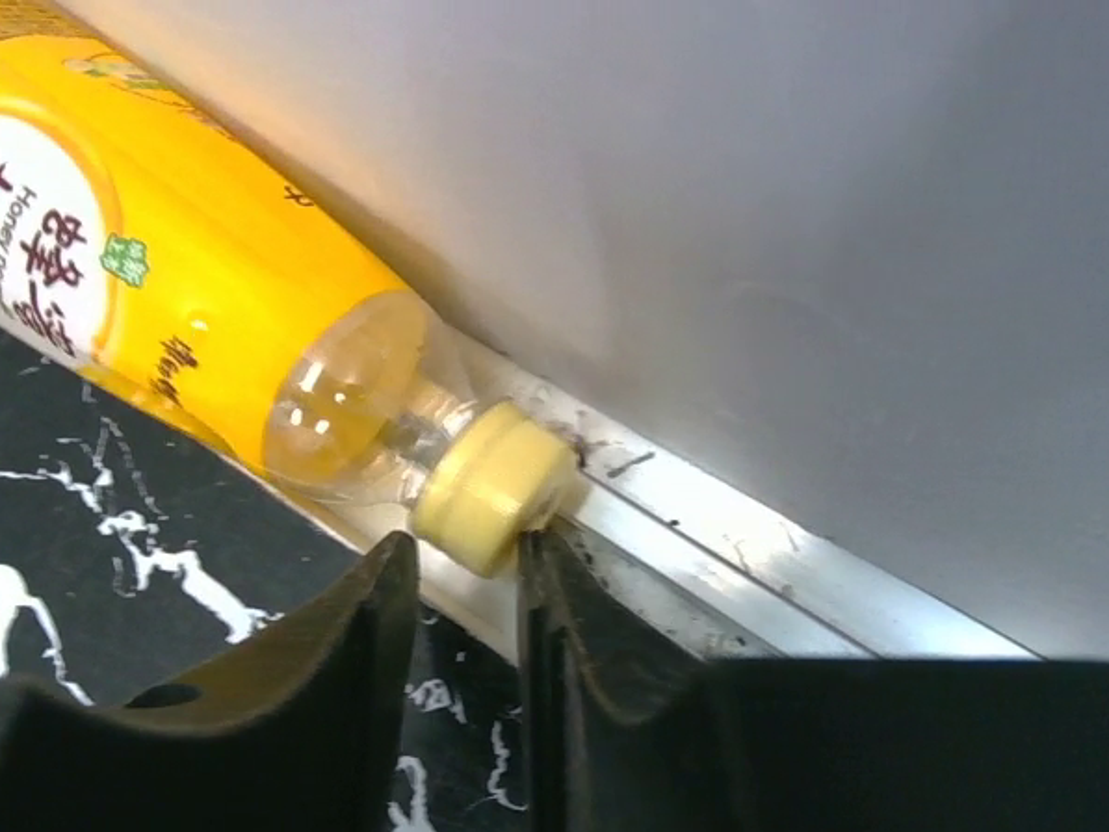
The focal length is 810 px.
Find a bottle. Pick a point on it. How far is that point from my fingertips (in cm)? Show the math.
Where the fingertips would meet: at (463, 547), depth ≈ 14.9 cm
Bottle: at (23, 166), depth ≈ 14.8 cm
Forward = object depth - fingertip depth = 14.8 - 14.9 = -0.1 cm
Right of the fingertips ≈ -8.2 cm
Down from the fingertips ≈ -7.1 cm
Total distance = √(forward² + right² + down²) = √((-0.1)² + (-8.2)² + (-7.1)²) = 10.8 cm
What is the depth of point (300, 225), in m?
0.145
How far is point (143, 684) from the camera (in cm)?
17.0
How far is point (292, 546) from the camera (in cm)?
16.8
